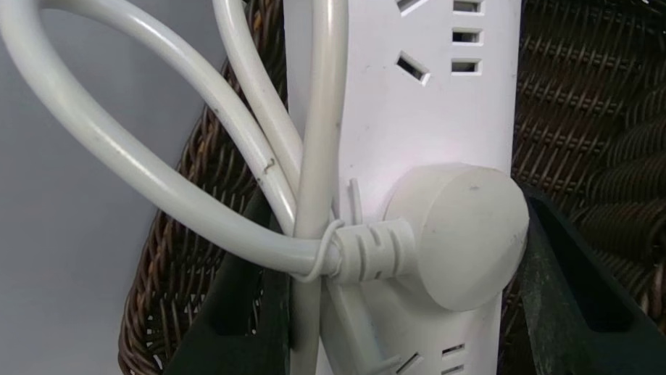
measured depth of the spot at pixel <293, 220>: 101 millimetres.
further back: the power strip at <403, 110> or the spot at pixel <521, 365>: The spot at pixel <521, 365>.
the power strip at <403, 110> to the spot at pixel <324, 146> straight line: 23 millimetres.
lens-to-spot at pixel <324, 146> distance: 95 millimetres.
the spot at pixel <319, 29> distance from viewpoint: 93 millimetres.
